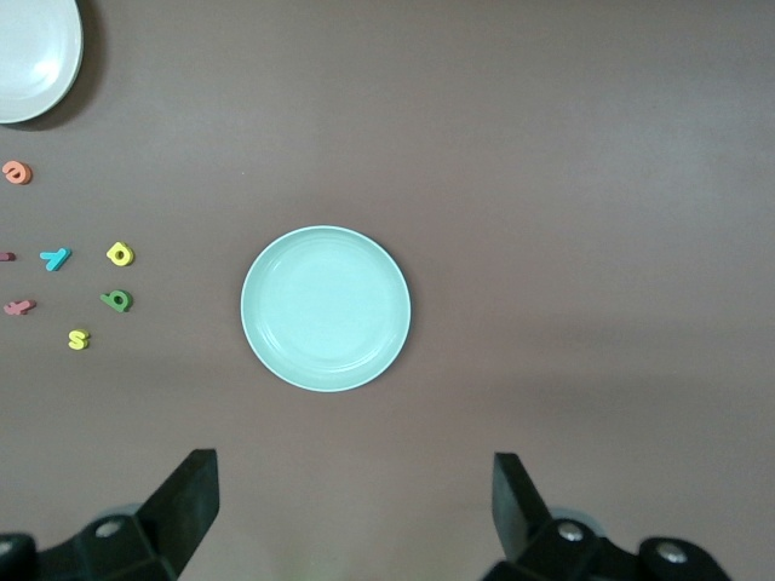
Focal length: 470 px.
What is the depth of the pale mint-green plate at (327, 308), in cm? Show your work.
True size ≈ 19.9 cm
Edges: (241, 308), (409, 308)
Size in the image = 409 − 241 = 168 px
Depth = focal length × true size / size in the image = 470 × 19.9 / 168 = 55.7 cm
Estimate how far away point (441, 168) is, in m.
0.536
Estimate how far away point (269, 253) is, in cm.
54.0
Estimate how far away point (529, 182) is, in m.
0.535
